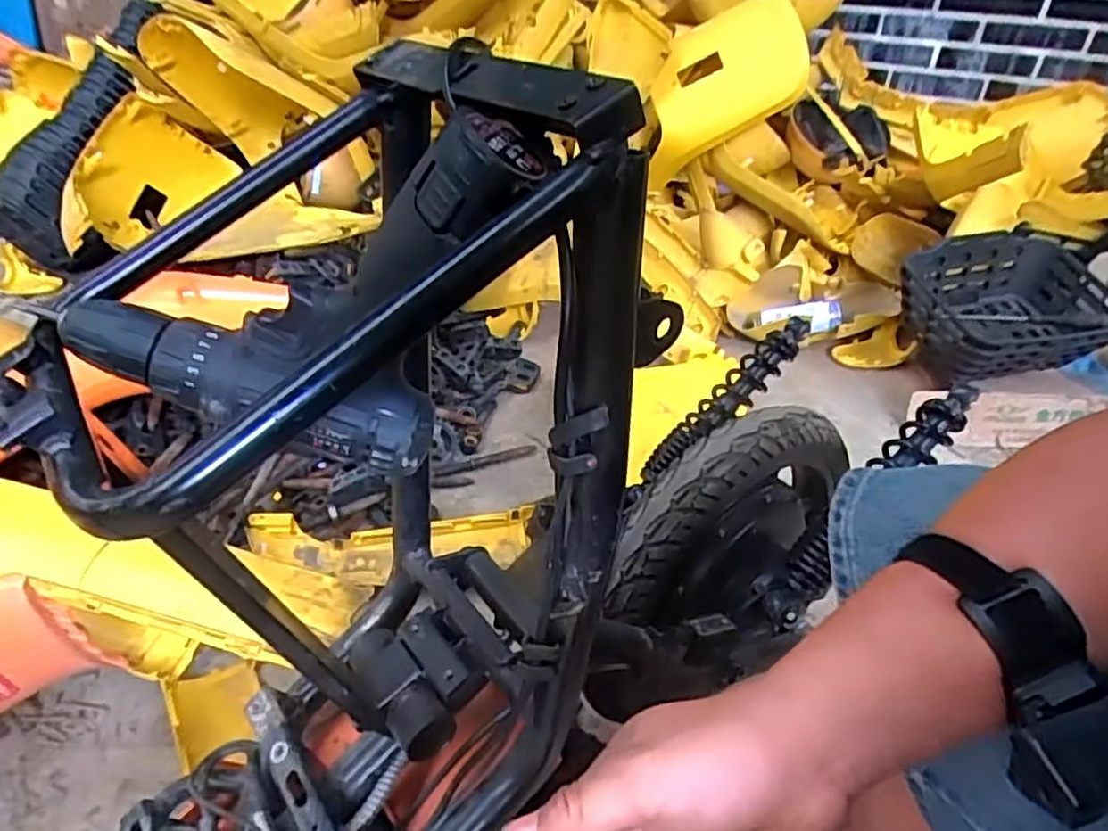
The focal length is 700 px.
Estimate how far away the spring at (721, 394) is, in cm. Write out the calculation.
Edge pixels: (805, 319), (646, 486)
Actual span ≈ 25.8 cm
Apparent span = √((805 − 646)² + (486 − 319)²) = 231 px
Distance from the camera = focal length × actual span / apparent span = 700 × 25.8 / 231 = 78.2 cm
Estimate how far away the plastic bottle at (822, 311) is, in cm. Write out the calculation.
Edge pixels: (745, 332), (894, 291)
Actual span ≈ 32.1 cm
Apparent span = √((894 − 745)² + (332 − 291)²) = 155 px
Distance from the camera = focal length × actual span / apparent span = 700 × 32.1 / 155 = 145.0 cm
